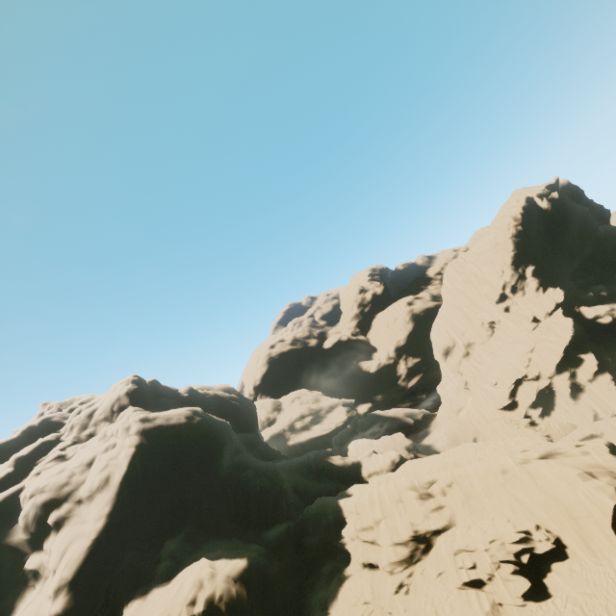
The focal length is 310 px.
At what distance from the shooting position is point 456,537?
20359 mm

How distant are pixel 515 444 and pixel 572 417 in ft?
74.9

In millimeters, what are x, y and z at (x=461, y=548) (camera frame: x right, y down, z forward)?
(9665, 15119, 19391)

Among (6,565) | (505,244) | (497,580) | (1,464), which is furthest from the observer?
(505,244)

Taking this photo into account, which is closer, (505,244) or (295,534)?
(295,534)

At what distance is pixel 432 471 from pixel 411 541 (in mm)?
6920

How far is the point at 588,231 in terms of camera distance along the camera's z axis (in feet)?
196

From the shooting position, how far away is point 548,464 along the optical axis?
2134 centimetres

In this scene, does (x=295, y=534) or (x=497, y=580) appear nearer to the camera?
(x=497, y=580)

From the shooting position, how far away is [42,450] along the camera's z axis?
4222cm

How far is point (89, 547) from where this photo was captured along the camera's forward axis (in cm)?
2592

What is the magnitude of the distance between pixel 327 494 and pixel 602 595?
32477 millimetres

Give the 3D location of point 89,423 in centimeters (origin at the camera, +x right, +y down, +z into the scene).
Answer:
(-3103, 1651, 4384)

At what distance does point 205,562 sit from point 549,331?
5892 cm

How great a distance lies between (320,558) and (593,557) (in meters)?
21.0

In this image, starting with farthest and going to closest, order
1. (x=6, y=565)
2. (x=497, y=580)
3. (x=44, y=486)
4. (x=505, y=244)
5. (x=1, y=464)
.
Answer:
(x=505, y=244)
(x=1, y=464)
(x=44, y=486)
(x=6, y=565)
(x=497, y=580)

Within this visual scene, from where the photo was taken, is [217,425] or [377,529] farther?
[217,425]

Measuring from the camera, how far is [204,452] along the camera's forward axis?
1432 inches

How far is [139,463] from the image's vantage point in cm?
3331

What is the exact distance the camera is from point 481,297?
7212 cm

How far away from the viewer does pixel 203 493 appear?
34.5 metres

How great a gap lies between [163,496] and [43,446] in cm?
2387

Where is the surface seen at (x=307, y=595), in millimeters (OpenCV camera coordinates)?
(-39, 23437, 25125)
